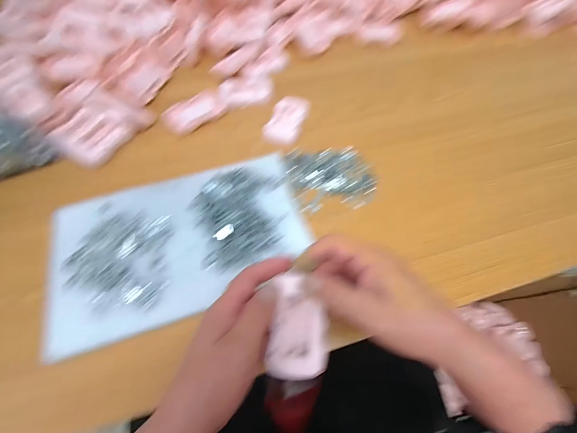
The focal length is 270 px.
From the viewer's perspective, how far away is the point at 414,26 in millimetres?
606

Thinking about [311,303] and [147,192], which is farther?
[147,192]

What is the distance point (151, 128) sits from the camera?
0.431 metres

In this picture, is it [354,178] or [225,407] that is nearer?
[225,407]

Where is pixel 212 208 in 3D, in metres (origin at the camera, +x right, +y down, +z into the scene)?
(-0.097, -0.010, 0.347)

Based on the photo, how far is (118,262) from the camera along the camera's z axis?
0.326m

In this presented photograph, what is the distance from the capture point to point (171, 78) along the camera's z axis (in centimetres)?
49.1

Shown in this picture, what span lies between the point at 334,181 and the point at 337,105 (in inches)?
7.52

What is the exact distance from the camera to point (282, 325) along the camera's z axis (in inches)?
9.40

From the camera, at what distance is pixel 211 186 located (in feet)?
1.177

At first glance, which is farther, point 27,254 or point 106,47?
point 27,254

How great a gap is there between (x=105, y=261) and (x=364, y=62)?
56.5 centimetres

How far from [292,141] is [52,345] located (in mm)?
382

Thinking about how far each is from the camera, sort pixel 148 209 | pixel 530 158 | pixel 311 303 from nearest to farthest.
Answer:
pixel 311 303 < pixel 148 209 < pixel 530 158

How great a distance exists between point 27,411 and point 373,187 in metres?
0.930

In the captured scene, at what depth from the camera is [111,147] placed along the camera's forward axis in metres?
0.405

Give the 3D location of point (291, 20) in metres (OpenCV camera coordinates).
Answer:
(0.005, -0.399, 0.549)

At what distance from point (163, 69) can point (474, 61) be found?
0.611 meters

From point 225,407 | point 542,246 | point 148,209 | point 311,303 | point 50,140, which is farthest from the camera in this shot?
point 542,246

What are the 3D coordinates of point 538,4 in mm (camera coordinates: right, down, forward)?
(567, -479, 612)

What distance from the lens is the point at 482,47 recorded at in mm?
577

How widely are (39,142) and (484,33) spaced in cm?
86.9

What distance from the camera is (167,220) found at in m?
0.352
